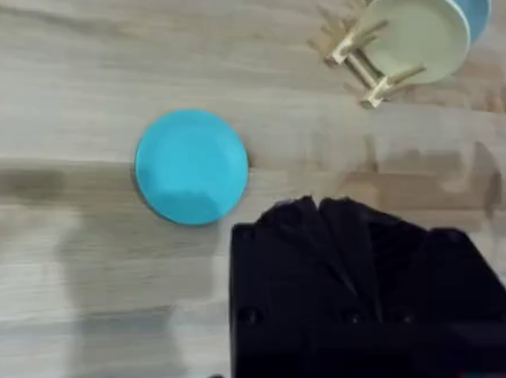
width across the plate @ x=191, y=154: 4.5 inches
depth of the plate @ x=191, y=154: 16.5 inches
